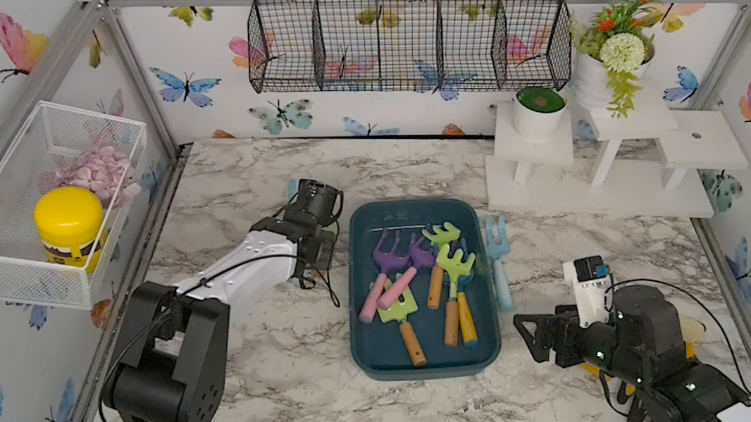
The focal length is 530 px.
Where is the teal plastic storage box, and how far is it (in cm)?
(381, 350), 91.6 cm
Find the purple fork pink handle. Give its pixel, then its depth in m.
(386, 261), 1.034 m
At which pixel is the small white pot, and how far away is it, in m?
(541, 108), 0.973 m
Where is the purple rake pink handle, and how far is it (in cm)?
(420, 256), 103.9 cm
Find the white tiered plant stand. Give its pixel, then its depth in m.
(635, 164), 1.215 m
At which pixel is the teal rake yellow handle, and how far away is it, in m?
(468, 332), 0.928 m
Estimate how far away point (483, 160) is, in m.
1.199
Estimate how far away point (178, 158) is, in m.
1.247
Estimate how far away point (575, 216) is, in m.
1.119
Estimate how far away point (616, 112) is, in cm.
86.6
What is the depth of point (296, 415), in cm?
86.0
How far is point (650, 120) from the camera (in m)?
0.962
